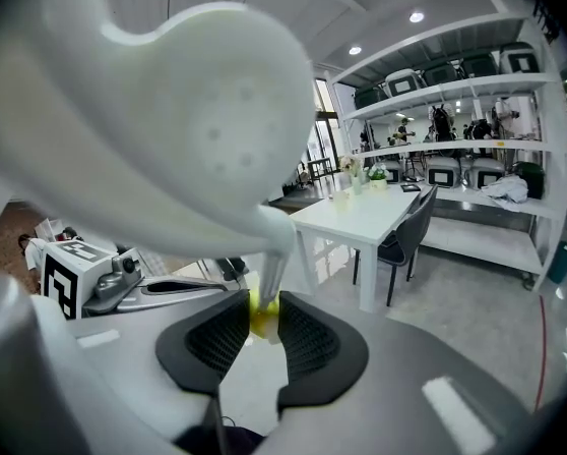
**Based on this photo, what's the distance between the point at (265, 348) and the point at (334, 119)? Report lengths in centimetres.**
745.4 cm.

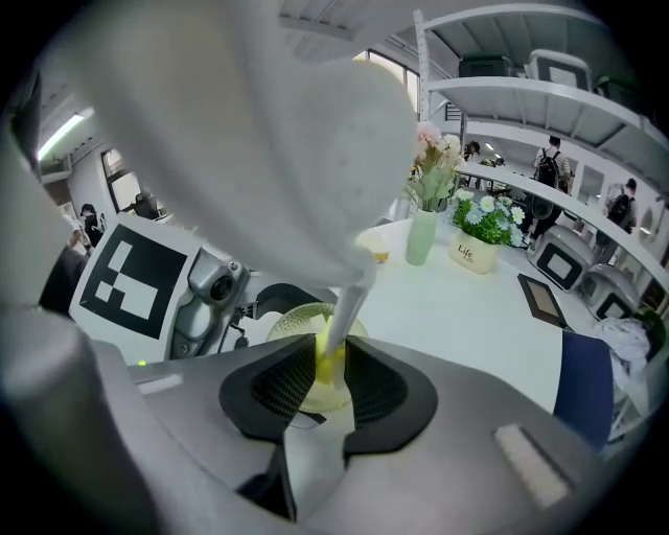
**Based on this photo, what's the distance between the small planter @ (477, 251) and the point at (461, 308)? Report lengths in centimetres.**
16.6 cm.

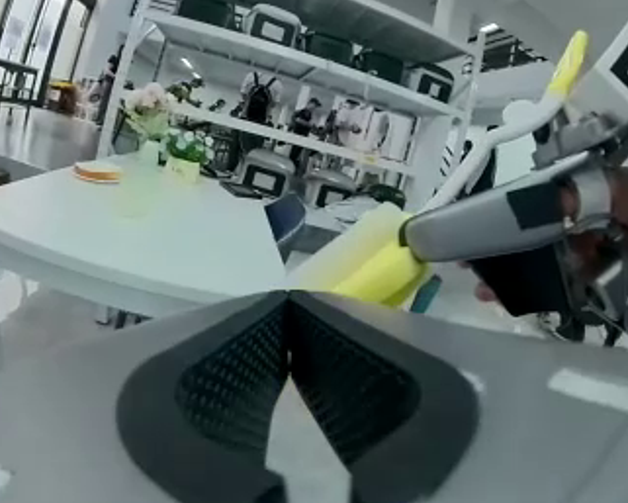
**Based on this photo, what's the distance between the brush @ (372, 257) and the point at (208, 2)? Report lengths in centimetres.**
166.3 cm.

